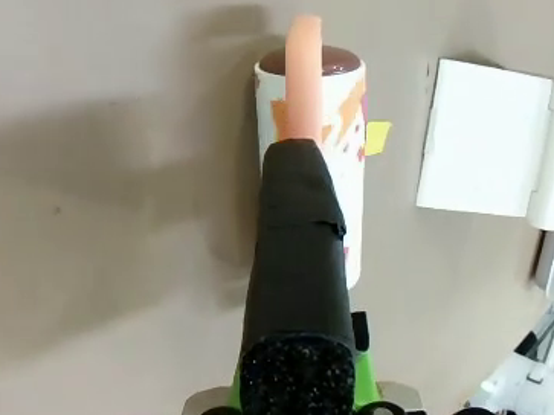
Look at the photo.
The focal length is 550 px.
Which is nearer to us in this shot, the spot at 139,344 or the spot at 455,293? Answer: the spot at 139,344
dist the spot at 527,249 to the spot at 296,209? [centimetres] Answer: roughly 63.7cm
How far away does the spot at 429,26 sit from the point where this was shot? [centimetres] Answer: roughly 32.7cm
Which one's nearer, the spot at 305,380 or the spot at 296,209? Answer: the spot at 305,380
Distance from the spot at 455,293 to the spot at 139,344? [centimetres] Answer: roughly 35.5cm
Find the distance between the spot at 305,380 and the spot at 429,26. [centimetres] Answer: roughly 29.0cm
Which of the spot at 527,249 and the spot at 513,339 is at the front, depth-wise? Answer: the spot at 527,249
